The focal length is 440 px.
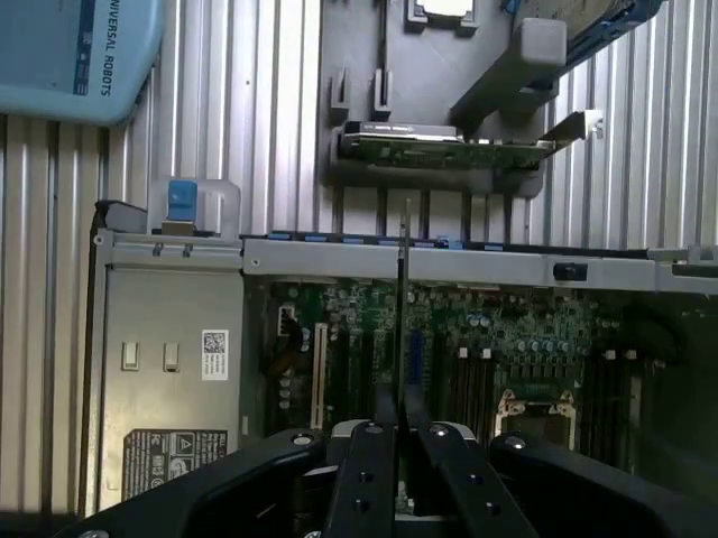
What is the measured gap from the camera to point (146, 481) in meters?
0.219

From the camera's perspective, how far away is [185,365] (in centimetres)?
22.0

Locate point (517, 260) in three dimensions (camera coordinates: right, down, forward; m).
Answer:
(0.085, -0.007, 0.234)

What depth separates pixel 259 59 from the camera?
1.259 ft

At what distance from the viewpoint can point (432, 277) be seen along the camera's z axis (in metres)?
0.229

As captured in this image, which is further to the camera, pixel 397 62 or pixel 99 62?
pixel 397 62

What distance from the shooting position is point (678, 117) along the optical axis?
0.431 meters

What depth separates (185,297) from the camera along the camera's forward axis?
21.9 cm

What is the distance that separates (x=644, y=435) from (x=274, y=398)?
33.0 cm

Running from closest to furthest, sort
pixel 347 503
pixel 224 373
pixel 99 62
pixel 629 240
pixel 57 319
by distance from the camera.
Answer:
pixel 347 503 → pixel 224 373 → pixel 99 62 → pixel 57 319 → pixel 629 240

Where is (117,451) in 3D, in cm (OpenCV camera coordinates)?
(-11.9, 8.8, 21.6)

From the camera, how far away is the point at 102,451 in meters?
0.215

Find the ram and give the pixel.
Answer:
(402, 293)

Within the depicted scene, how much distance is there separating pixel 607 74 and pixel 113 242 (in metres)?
0.453

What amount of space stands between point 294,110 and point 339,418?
27.0cm

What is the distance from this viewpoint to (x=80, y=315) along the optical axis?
0.366 metres

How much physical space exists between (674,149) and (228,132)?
1.403ft

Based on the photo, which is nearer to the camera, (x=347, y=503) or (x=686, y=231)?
(x=347, y=503)
